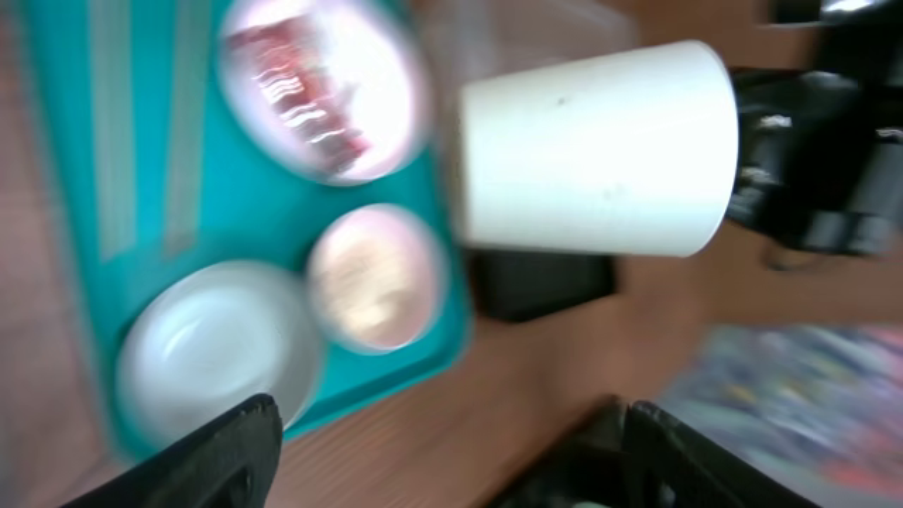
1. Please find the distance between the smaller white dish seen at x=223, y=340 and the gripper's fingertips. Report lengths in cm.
About 28.3 cm
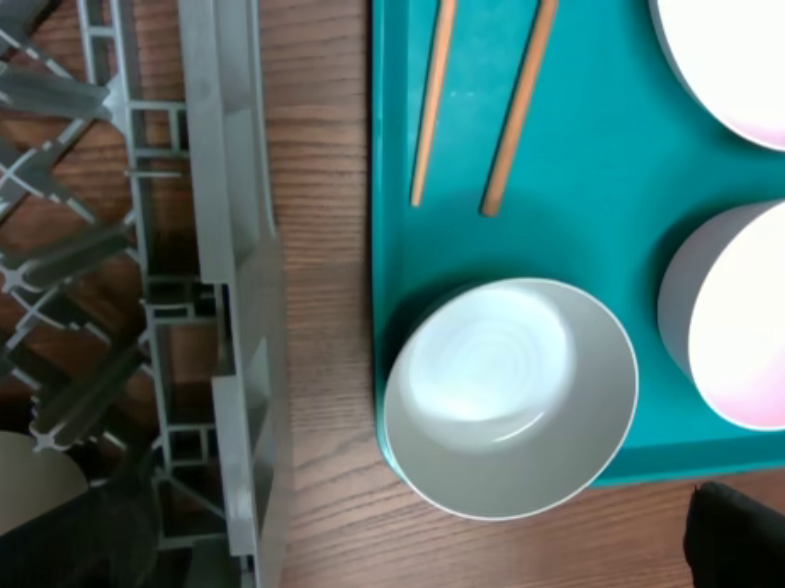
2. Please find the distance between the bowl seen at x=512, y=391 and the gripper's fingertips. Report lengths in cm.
About 20.4 cm
